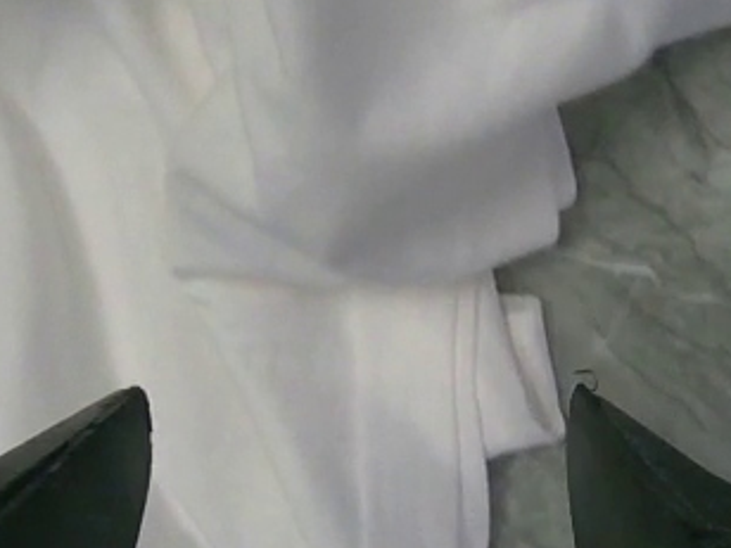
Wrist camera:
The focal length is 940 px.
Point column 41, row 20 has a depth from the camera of 23.2 cm.
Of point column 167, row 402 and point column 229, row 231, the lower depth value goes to point column 229, row 231.
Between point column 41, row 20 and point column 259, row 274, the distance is 8.7 cm.
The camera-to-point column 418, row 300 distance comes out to 22.0 cm.
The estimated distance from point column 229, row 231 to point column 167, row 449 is 7.9 cm.
